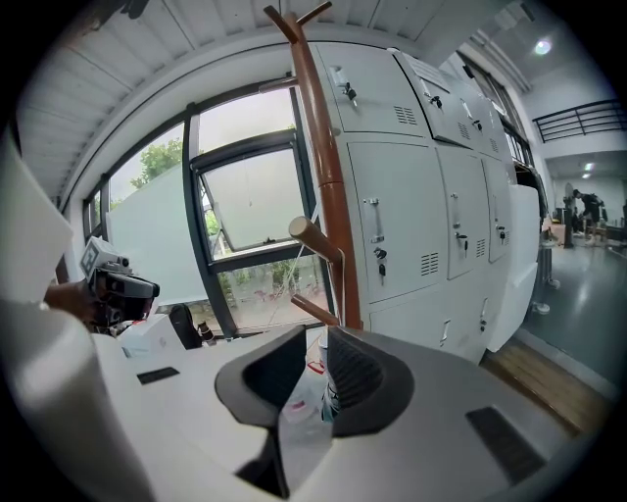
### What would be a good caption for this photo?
A gripper reaches towards a brown wooden coat stand beside a bank of lockers and a window.

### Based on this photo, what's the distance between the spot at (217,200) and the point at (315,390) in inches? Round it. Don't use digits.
Fifty-nine inches.

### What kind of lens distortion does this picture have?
Fisheye curving with dark corners

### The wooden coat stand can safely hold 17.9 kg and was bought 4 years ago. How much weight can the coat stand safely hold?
The coat stand can safely hold 17.9 kg.

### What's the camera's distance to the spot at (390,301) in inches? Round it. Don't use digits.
Fifteen inches.

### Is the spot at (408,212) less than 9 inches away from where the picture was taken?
No.

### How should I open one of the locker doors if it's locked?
Turn its key, then pull the handle

